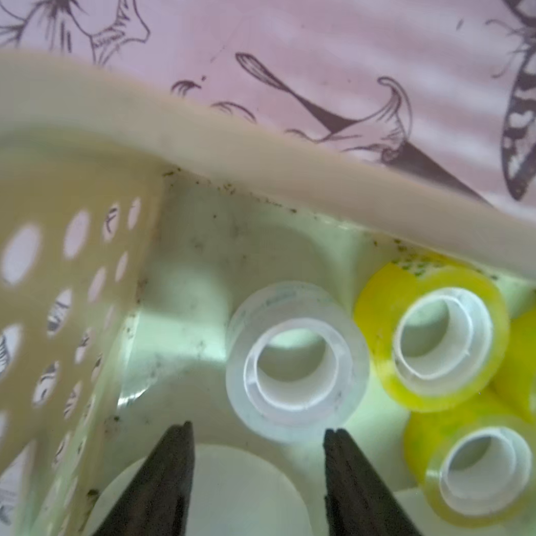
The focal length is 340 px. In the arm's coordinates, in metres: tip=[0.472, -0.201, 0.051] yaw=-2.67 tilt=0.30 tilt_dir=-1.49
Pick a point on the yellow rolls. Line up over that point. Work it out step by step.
Yellow rolls: at (374, 317)
Going straight down, the gripper lands at: (252, 388)
Error right in the picture ≈ 0.041 m
Error up in the picture ≈ 0.025 m
Picture right, in the arm's axes = (cos(yaw), sin(yaw)) = (cos(-2.67), sin(-2.67)) = (-0.891, -0.454)
Picture up, in the arm's axes = (-sin(yaw), cos(yaw)) = (0.454, -0.891)
Move = error right · picture right + error up · picture up = 0.041 · (-0.891, -0.454) + 0.025 · (0.454, -0.891) = (-0.025, -0.041) m
Target = tip + move = (0.472, -0.201) + (-0.025, -0.041) = (0.447, -0.242) m
Length of the move = √((-0.025)² + (-0.041)²) = 0.048 m
Already lined up (within 0.02 m)? 0.048 ≥ 0.02, so no
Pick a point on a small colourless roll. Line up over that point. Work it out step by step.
Small colourless roll: at (295, 422)
Going straight down, the gripper lands at: (252, 388)
Error right in the picture ≈ 0.017 m
Error up in the picture ≈ -0.015 m
Picture right, in the arm's axes = (cos(yaw), sin(yaw)) = (cos(-2.67), sin(-2.67)) = (-0.891, -0.454)
Picture up, in the arm's axes = (-sin(yaw), cos(yaw)) = (0.454, -0.891)
Move = error right · picture right + error up · picture up = 0.017 · (-0.891, -0.454) + (-0.015) · (0.454, -0.891) = (-0.022, 0.006) m
Target = tip + move = (0.472, -0.201) + (-0.022, 0.006) = (0.450, -0.195) m
Length of the move = √((-0.022)² + 0.006²) = 0.023 m
Already lined up (within 0.02 m)? 0.023 ≥ 0.02, so no
